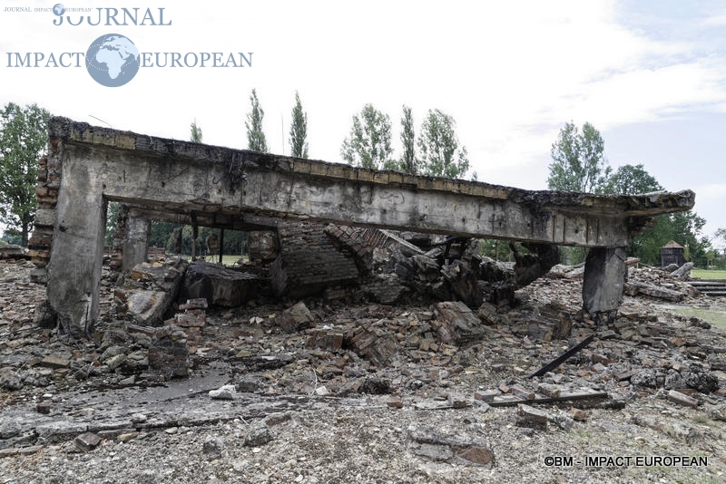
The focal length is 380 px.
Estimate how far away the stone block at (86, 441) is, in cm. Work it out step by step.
Edge pixels: (73, 441), (101, 441)
Physical size: about 18.3 cm
Size in pixels = 101 - 73 = 28 px
Depth = focal length * physical size / size in pixels = 380 * 18.3 / 28 = 248.4 cm
